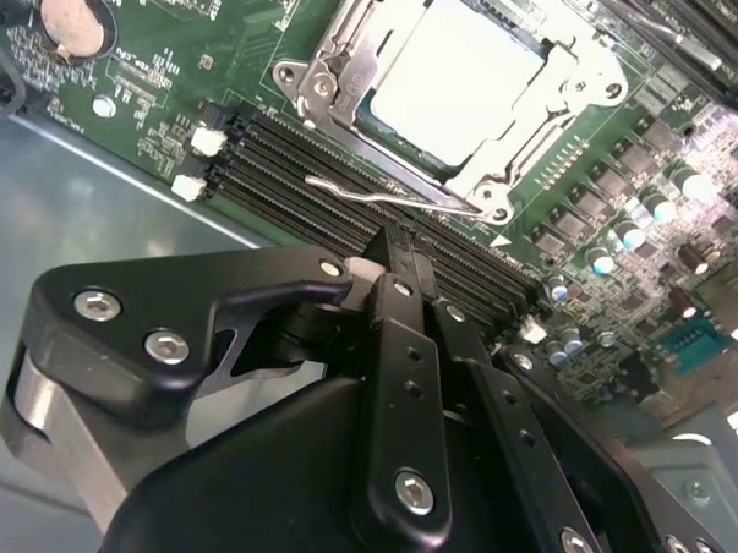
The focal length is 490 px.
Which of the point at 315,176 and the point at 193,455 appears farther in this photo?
the point at 315,176

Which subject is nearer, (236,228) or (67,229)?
(67,229)

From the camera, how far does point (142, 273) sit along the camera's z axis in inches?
3.14

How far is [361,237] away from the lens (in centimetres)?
19.8

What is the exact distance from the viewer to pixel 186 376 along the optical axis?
6.7cm

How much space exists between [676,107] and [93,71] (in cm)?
20.0

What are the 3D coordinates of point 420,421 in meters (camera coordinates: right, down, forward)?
(0.008, 0.022, 0.075)

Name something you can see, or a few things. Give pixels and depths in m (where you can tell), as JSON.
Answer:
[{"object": "thin wire locking lever", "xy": [386, 195]}, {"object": "cpu cover", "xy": [344, 81], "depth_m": 0.159}]

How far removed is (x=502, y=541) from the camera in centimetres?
6.8

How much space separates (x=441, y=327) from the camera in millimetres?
114

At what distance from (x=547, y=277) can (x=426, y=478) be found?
15.7 cm

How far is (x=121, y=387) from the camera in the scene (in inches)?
2.53

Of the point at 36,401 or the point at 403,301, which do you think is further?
the point at 403,301

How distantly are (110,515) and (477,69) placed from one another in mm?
149

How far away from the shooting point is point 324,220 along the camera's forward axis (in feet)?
0.637

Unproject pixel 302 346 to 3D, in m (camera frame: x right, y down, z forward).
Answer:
(-0.015, 0.016, 0.108)

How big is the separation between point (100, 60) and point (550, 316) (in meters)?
0.191

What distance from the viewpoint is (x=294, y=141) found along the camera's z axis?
17.5cm
